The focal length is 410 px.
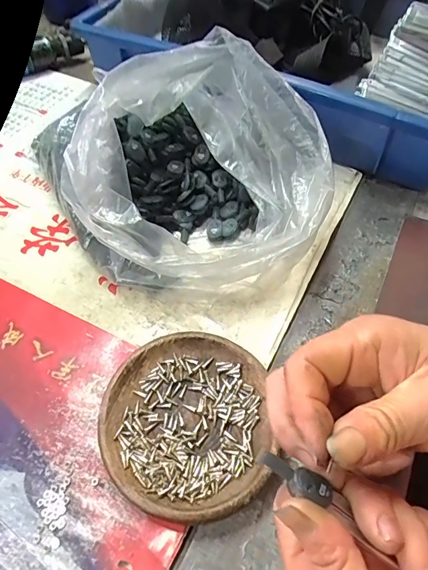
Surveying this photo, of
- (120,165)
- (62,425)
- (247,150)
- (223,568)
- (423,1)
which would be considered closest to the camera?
(223,568)

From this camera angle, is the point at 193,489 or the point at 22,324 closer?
the point at 193,489

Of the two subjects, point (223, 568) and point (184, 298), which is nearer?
point (223, 568)

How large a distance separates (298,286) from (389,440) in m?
0.170

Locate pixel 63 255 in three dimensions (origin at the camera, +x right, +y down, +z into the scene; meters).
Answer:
(-0.131, -0.025, 0.357)

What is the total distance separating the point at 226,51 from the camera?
329 mm

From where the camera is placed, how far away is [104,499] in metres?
0.247

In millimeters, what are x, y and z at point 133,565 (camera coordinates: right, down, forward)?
(-45, 155, 227)

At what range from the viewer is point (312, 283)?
13.16 inches

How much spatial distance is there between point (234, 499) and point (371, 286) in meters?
0.198

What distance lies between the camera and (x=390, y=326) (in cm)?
19.6

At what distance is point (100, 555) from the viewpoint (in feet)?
0.755

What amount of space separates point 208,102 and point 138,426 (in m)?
0.293

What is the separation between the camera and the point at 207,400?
27.4 centimetres

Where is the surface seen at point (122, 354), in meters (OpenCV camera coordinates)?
(-0.067, 0.051, 0.300)

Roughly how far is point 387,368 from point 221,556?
14.3 cm

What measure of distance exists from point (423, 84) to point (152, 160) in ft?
0.916

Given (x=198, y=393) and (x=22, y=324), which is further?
(x=22, y=324)

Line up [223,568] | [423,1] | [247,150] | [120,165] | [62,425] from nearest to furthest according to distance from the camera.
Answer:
[223,568] → [62,425] → [120,165] → [247,150] → [423,1]

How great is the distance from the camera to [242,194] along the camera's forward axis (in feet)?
1.211

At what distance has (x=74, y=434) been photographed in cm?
26.9

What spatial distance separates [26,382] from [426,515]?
0.255 metres

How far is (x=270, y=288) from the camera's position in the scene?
0.331m
